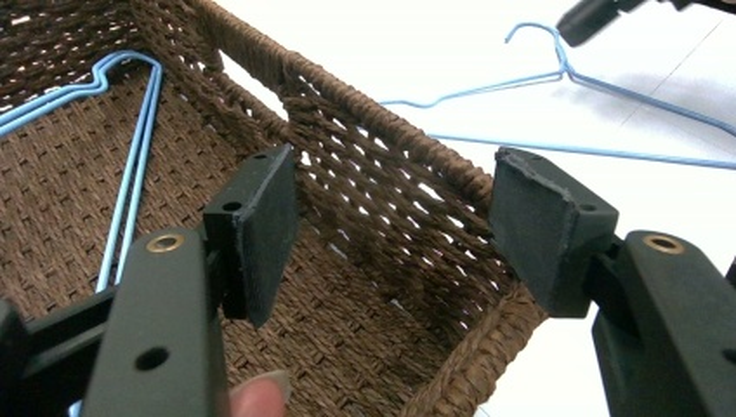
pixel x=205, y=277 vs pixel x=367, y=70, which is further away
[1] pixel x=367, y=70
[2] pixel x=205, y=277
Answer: [1]
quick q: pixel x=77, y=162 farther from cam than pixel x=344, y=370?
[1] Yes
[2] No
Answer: [1]
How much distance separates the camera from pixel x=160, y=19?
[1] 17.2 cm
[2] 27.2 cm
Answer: [2]
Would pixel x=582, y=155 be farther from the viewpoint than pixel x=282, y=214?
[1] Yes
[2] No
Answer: [1]
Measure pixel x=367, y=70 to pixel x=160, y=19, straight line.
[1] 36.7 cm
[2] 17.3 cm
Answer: [2]
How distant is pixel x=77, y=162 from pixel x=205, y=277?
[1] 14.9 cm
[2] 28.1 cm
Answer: [2]
